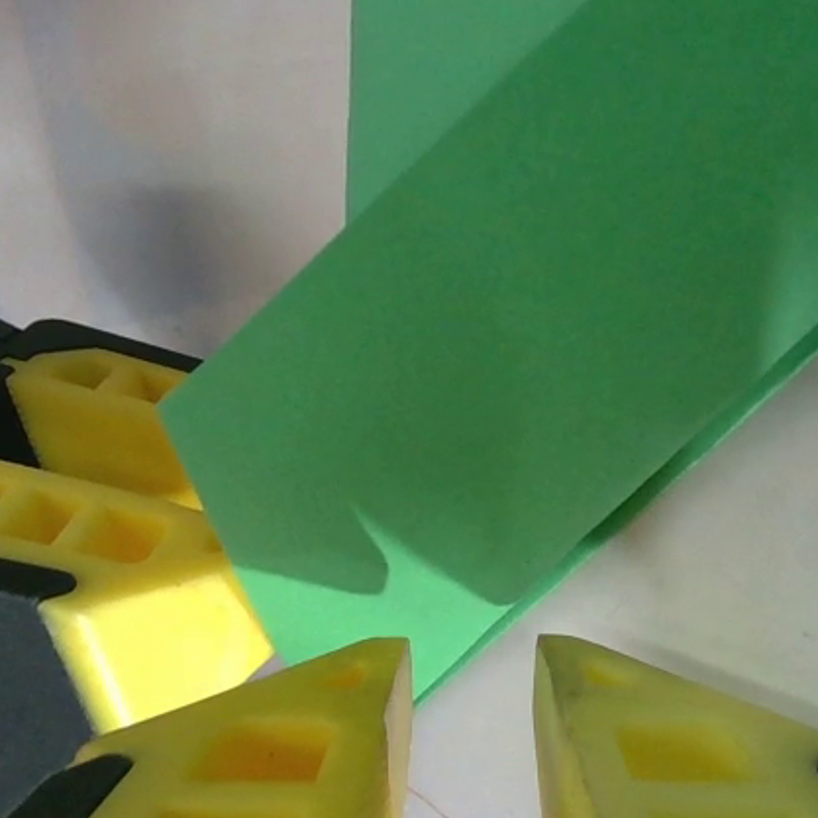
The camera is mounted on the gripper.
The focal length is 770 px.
the green paper at (769, 114) horizontal side vs hand: Right
viewer distance to the green paper at (769, 114): 61 mm
the green paper at (769, 114) vertical displacement from end effector boresight, wrist camera: Up by 65 mm
